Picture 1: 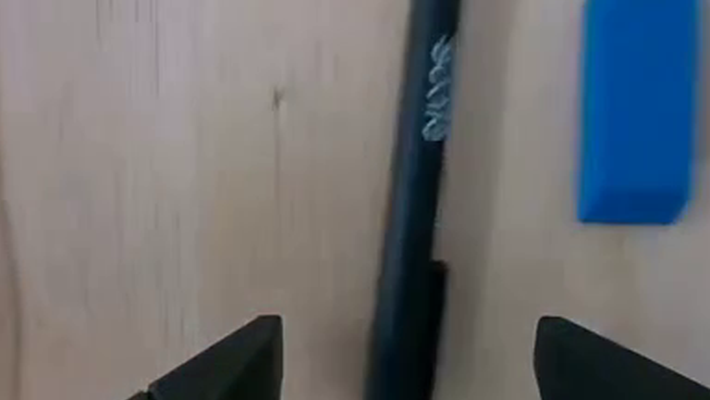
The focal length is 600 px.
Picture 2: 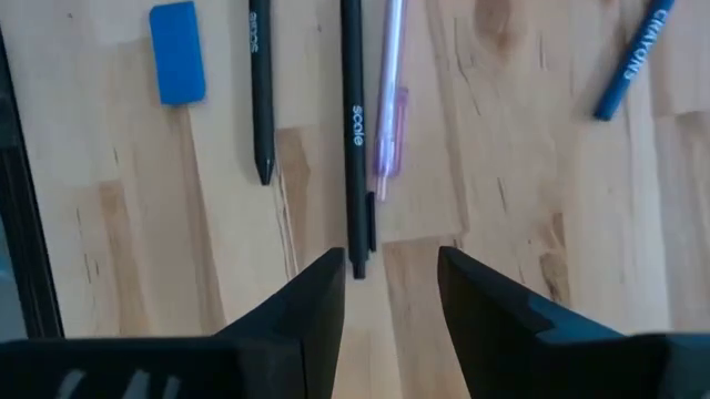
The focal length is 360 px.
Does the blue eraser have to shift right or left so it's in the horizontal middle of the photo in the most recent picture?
Right.

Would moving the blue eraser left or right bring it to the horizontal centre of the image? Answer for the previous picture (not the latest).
Left.

